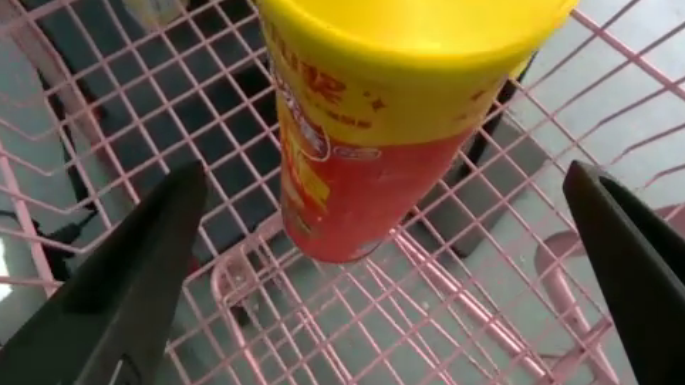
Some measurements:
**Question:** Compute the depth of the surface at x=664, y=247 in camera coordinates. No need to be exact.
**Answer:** 9 cm

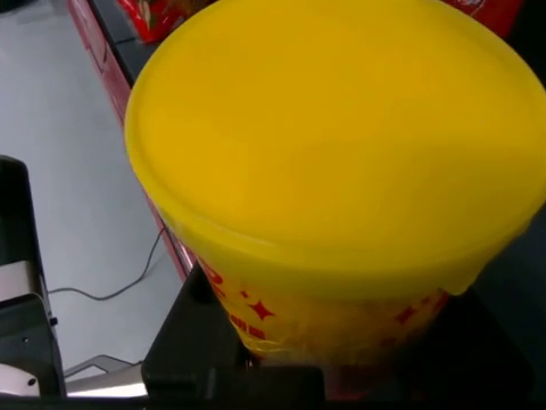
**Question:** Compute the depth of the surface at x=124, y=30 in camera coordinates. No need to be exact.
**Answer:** 52 cm

